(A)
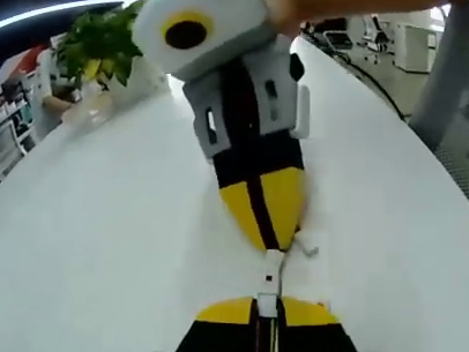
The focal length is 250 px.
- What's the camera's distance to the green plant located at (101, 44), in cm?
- Seen from the camera, the green plant located at (101, 44) lies at a depth of 51.2 cm.
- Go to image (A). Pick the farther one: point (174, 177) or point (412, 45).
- Looking at point (174, 177) and point (412, 45), the one further back is point (412, 45).
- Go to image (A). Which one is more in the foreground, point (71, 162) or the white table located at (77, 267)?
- Looking at point (71, 162) and the white table located at (77, 267), what sits nearer the lens is the white table located at (77, 267).
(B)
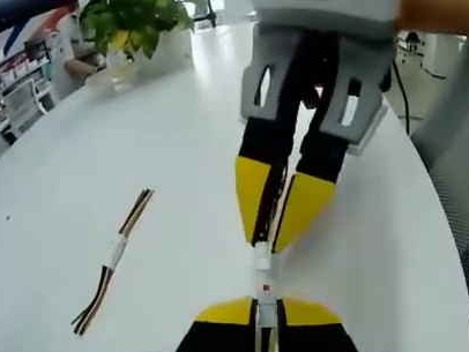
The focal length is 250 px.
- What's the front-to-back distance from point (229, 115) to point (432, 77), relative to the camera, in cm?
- The distance from the camera to point (432, 77) exceeds that to point (229, 115) by 195.3 cm.
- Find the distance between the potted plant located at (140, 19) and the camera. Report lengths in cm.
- The potted plant located at (140, 19) is at a depth of 52.6 cm.
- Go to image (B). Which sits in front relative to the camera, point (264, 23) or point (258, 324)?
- In the depth comparison of point (264, 23) and point (258, 324), the closer one is point (258, 324).
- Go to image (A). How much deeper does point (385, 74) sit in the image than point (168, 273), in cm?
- Subtracting the depth of point (168, 273) from that of point (385, 74) gives 245.7 cm.
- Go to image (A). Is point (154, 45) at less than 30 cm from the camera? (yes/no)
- yes
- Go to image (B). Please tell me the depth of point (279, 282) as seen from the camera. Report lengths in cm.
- Point (279, 282) appears at a camera distance of 15.1 cm.
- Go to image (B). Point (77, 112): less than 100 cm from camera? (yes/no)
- yes
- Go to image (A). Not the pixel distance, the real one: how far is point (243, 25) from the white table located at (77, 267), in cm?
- The 3D distance between point (243, 25) and the white table located at (77, 267) comes to 23.7 cm.
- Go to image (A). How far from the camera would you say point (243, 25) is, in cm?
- The distance between the lens and point (243, 25) is 11.9 cm.
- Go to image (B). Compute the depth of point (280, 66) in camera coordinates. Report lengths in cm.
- Looking through the camera, point (280, 66) is about 12.7 cm away.
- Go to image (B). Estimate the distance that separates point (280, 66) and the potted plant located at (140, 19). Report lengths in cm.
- The distance of point (280, 66) from the potted plant located at (140, 19) is about 60.8 cm.
